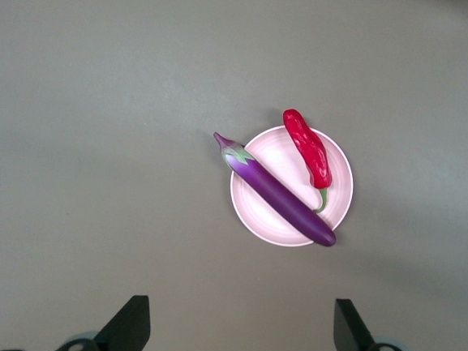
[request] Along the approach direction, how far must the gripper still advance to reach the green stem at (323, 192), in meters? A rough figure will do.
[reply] 0.36m
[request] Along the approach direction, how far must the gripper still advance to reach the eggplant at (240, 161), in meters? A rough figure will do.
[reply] 0.32m
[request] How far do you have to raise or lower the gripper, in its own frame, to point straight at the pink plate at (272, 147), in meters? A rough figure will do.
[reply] 0.11m up
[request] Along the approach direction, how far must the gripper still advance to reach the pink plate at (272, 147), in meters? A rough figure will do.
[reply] 0.37m
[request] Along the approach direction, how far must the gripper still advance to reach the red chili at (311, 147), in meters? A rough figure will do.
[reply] 0.32m
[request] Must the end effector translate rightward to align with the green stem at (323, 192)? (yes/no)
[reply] yes
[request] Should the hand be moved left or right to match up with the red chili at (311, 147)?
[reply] right
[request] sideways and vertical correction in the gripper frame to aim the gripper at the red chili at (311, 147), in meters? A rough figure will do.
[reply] 0.08m right / 0.11m up
